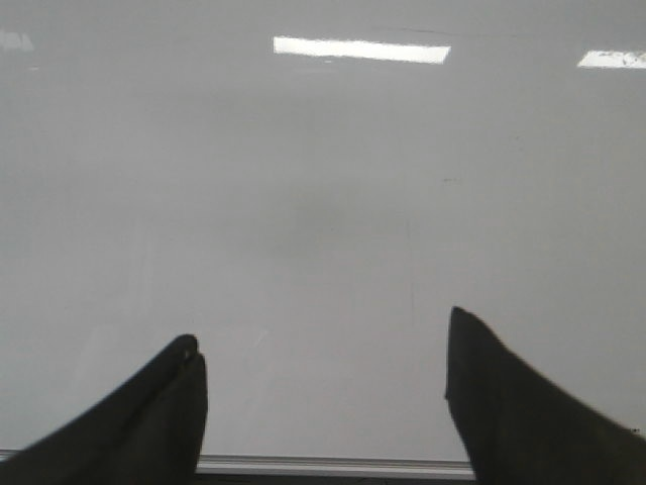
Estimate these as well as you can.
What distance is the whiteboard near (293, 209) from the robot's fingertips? 25.0cm
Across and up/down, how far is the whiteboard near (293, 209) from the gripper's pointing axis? 2.4cm to the left, 4.1cm down
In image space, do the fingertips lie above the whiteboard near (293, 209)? no
